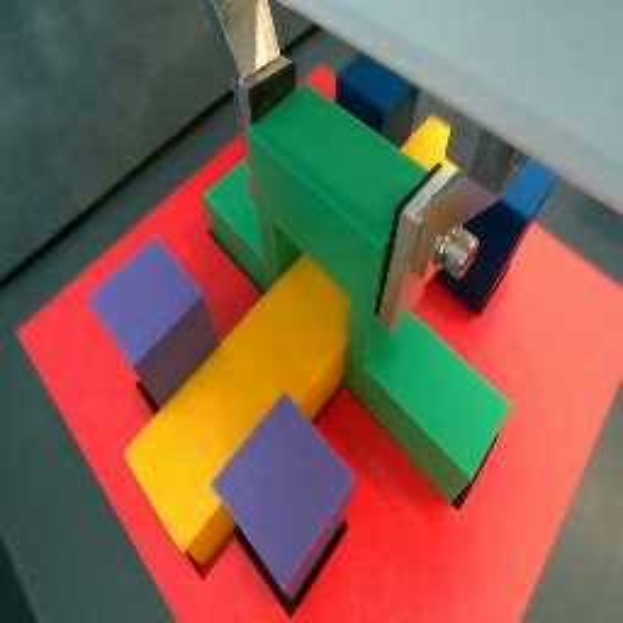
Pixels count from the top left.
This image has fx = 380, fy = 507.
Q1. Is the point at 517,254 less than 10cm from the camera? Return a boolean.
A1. False

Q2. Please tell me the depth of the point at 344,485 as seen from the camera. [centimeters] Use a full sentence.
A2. Seen from the camera, the point at 344,485 lies at a depth of 10.6cm.

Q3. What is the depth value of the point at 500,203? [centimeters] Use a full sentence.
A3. From where the picture was taken, the point at 500,203 is about 15.0cm away.

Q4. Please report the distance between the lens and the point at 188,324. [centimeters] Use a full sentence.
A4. The distance between the lens and the point at 188,324 is 13.6cm.

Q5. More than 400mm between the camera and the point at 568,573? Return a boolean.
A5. False

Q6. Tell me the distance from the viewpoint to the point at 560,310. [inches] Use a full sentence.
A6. The point at 560,310 sits 7.5in from the camera.

